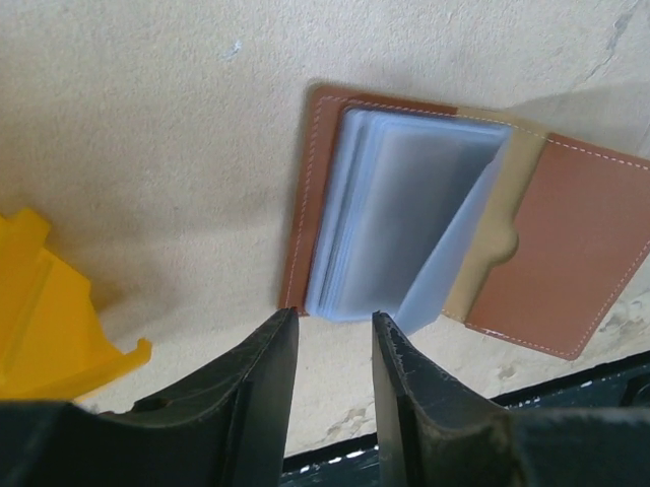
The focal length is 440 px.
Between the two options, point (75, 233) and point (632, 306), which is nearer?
point (75, 233)

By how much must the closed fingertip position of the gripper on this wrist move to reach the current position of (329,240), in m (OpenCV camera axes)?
(-0.001, -0.027, 0.037)

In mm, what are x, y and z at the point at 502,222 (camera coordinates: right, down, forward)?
(83, -10, 199)

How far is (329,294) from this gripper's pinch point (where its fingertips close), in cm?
5.1

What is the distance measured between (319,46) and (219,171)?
0.185ft

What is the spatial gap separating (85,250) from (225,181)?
0.06 metres

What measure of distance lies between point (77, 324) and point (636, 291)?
1.016 ft

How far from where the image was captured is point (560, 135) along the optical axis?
0.18 metres

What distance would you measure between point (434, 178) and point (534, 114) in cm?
5.2

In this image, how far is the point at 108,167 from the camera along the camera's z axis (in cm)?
15.3

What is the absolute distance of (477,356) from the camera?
266mm

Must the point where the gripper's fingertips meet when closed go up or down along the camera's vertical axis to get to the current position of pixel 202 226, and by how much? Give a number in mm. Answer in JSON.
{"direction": "up", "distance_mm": 32}

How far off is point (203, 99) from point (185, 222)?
4.8 centimetres

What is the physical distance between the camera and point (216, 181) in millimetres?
164

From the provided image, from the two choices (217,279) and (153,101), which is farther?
(217,279)

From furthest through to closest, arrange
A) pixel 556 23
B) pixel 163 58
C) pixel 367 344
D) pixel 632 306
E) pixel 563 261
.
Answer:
pixel 632 306 → pixel 367 344 → pixel 563 261 → pixel 556 23 → pixel 163 58

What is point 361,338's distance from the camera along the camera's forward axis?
9.10 inches

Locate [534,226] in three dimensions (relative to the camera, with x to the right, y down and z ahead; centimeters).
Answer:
(9.7, -0.8, 19.4)

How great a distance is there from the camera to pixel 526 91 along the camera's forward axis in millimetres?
172

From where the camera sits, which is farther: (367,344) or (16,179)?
(367,344)

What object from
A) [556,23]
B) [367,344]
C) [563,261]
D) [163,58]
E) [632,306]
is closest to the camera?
[163,58]

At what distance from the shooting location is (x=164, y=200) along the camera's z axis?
164 millimetres

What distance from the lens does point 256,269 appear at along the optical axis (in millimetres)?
190

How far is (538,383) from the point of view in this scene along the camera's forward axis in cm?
30.2

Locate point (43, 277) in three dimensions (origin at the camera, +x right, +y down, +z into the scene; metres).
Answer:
(-0.084, 0.010, 0.136)

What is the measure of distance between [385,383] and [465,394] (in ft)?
0.06

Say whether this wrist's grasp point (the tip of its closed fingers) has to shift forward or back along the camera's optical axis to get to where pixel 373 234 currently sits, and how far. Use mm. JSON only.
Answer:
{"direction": "forward", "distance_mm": 38}
